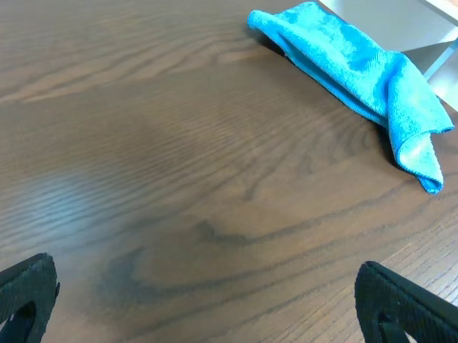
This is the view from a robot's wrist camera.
[request] To line the hand up with the blue cloth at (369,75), how far left or right, and how far up or down in mm?
[reply] right by 196 millimeters, up by 21 millimeters
[request] Report the distance the blue cloth lies ahead of the fingertips along the gripper's heading. I need it in mm.
[reply] 312 millimeters
